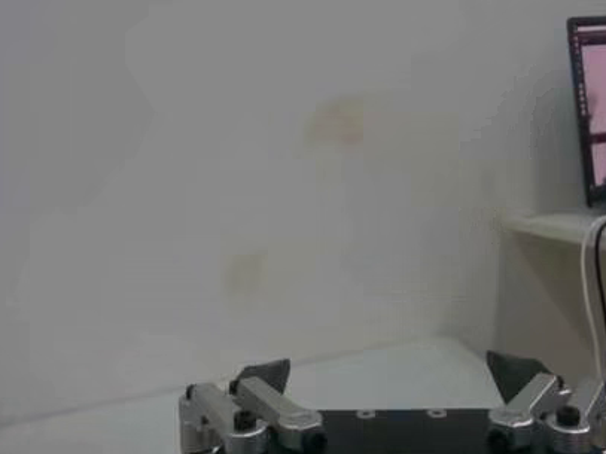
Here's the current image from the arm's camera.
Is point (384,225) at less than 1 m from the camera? Yes.
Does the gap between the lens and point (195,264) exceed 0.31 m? Yes.
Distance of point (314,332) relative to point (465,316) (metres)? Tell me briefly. It's about 0.234 m.
